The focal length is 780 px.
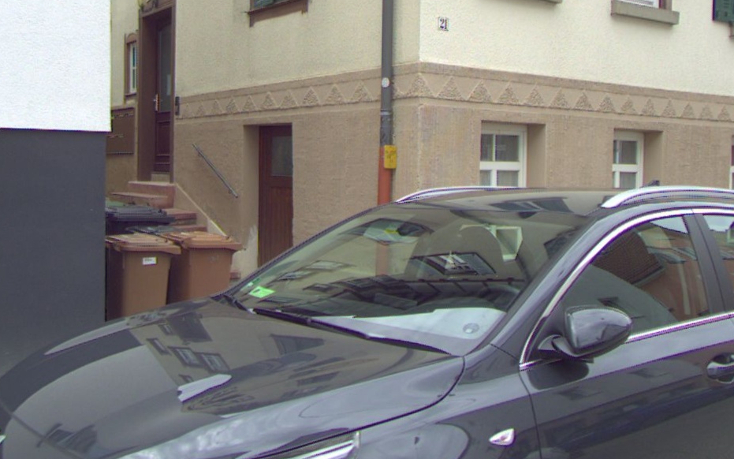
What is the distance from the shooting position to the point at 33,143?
4688 millimetres

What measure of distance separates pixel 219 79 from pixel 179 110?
3.67 ft

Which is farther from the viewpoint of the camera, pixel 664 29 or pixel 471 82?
pixel 664 29

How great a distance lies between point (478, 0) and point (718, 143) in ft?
15.2

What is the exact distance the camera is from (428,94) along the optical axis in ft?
23.6

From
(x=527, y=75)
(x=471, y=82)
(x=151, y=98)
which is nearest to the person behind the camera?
(x=471, y=82)

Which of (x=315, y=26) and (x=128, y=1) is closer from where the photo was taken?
(x=315, y=26)

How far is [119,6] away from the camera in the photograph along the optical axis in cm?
1182

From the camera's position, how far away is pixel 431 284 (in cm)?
409

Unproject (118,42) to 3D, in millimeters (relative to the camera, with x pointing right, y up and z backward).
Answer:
(-4017, 2930, -12016)

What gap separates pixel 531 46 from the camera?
8.19 meters

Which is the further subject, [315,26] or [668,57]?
[668,57]

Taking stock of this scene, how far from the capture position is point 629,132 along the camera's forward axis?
9818mm

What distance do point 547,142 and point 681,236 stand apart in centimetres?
529

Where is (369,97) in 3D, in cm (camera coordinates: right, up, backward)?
(1, 123, -756)

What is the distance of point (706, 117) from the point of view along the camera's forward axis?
411 inches

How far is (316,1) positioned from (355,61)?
0.92m

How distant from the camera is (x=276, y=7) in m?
8.74

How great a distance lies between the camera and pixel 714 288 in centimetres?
311

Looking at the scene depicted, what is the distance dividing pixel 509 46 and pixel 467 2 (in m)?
0.71

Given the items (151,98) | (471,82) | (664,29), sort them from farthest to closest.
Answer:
(151,98), (664,29), (471,82)

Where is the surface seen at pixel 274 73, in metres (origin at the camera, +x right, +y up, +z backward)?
(-1.05, 1.70, -8.71)

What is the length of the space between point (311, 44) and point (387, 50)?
1198 mm
